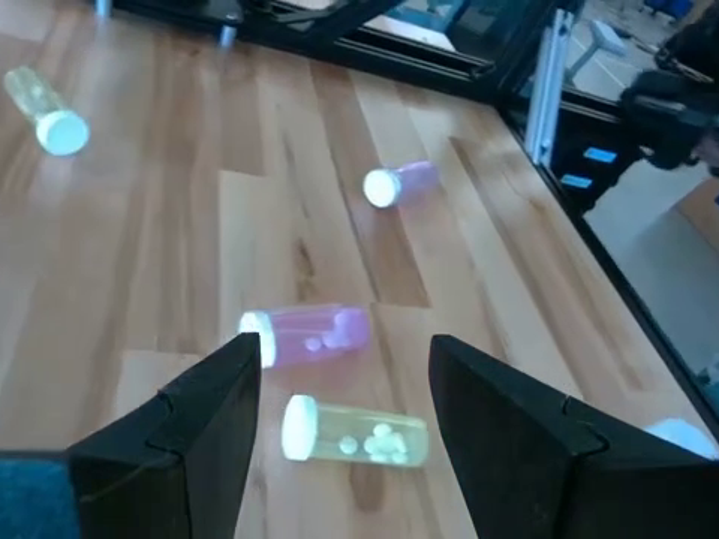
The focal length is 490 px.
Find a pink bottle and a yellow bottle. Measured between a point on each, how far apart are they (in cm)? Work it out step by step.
Pink bottle: at (312, 334), depth ≈ 23.2 cm
Yellow bottle: at (62, 129), depth ≈ 27.6 cm
Gap in the image plane ≈ 18.2 cm
Depth gap = 27.6 - 23.2 = 4.4 cm
Distance = √(gap in the image plane² + depth gap²) = √(18.2² + 4.4²) = 18.7 cm
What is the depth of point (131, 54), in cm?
38.0
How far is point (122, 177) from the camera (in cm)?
28.9
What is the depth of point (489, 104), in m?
0.543
